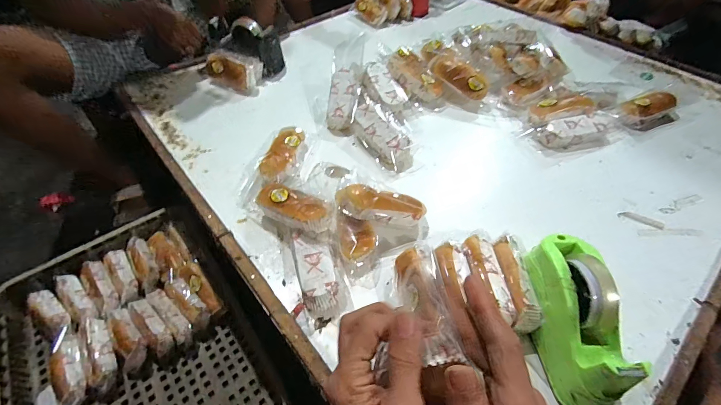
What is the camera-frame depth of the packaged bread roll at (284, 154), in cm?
66.0
